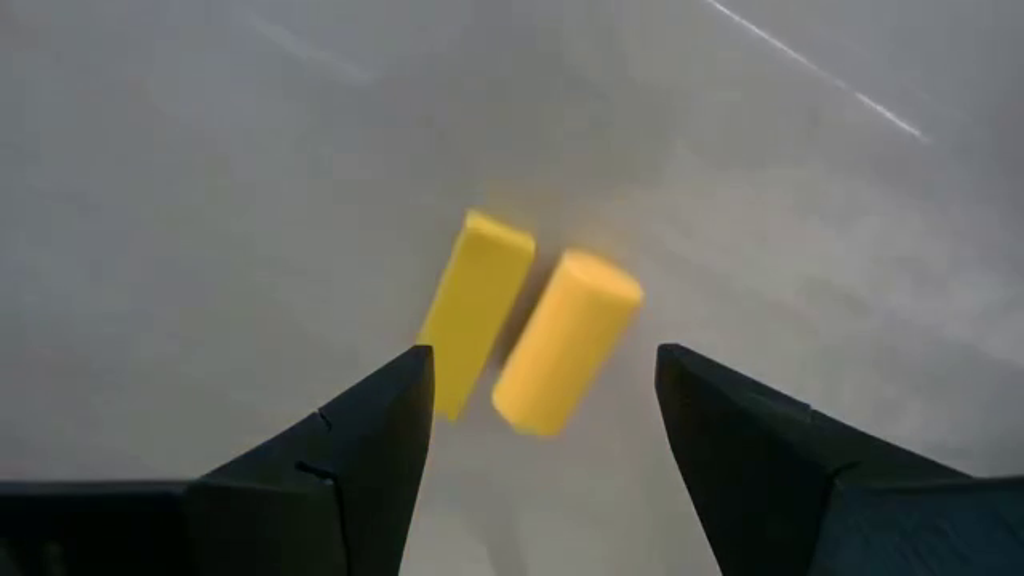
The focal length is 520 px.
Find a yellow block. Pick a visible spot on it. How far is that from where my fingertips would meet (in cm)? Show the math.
Where the fingertips would meet: at (559, 370), depth ≈ 10.9 cm
Yellow block: at (592, 298), depth ≈ 16.5 cm
Forward = object depth − fingertip depth = 16.5 − 10.9 = 5.6 cm
Right of the fingertips ≈ 1.6 cm
Down from the fingertips ≈ -1.3 cm
Total distance = √(forward² + right² + down²) = √(5.6² + 1.6² + (-1.3)²) = 6.0 cm
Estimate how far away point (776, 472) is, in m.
0.069
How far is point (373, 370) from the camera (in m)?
0.214
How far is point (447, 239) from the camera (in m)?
0.188
